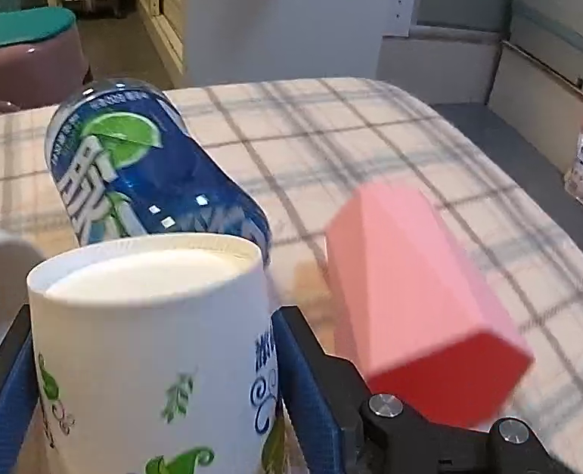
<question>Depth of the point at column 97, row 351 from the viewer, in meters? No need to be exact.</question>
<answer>Roughly 0.08 meters</answer>
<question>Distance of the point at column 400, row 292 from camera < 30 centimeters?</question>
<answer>Yes</answer>
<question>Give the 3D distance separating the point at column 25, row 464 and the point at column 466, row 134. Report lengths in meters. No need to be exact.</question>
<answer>Roughly 1.60 meters</answer>
